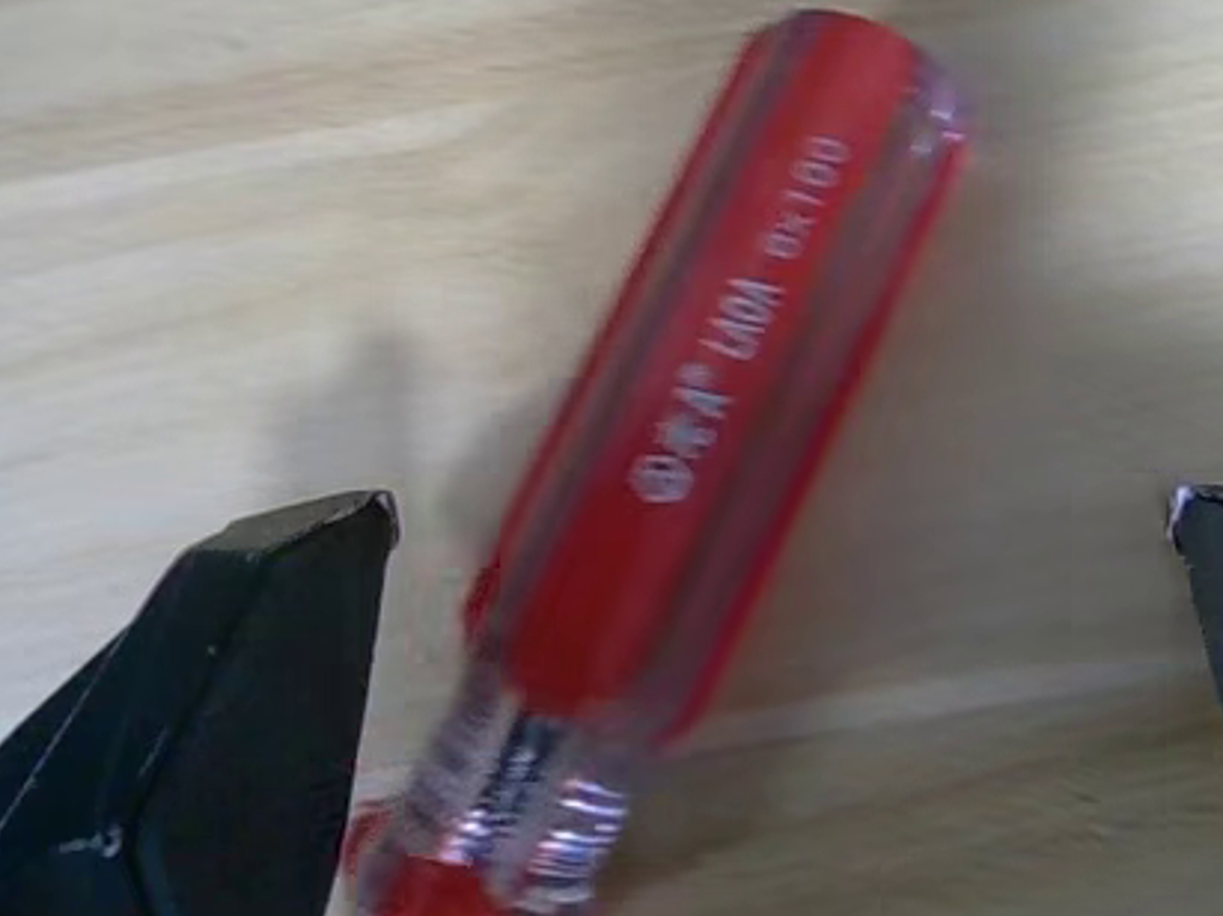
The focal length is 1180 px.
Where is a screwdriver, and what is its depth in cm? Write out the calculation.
Pixel: (709, 453)
Endpoints: (540, 447), (774, 557)
Apparent span = √((774 − 540)² + (557 − 447)²) = 259 px
True span ≈ 2.3 cm
Depth = focal length × true span ÷ apparent span = 1180 × 2.3 ÷ 259 = 10.5 cm
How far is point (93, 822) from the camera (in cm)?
6.1
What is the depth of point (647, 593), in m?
0.10
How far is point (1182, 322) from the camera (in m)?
0.11
